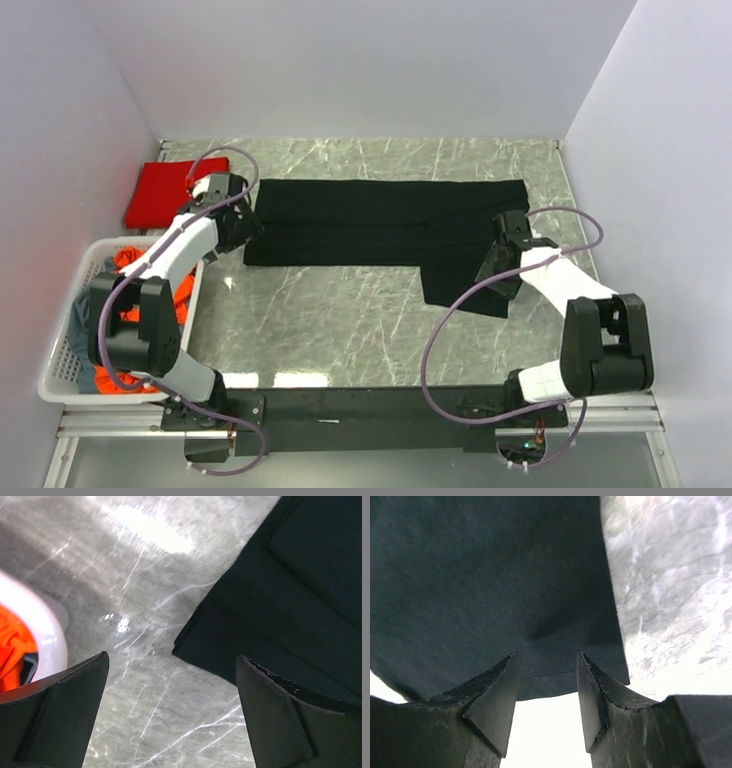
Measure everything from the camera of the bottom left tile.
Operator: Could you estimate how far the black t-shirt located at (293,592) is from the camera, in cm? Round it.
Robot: 21 centimetres
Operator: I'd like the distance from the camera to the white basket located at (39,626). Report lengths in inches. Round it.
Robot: 4 inches
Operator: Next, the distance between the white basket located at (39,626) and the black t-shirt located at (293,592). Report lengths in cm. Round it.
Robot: 21 centimetres
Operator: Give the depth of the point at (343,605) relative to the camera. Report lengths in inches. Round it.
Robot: 9 inches
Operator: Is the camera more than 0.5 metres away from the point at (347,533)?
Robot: no
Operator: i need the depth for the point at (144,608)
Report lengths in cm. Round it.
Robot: 21 centimetres
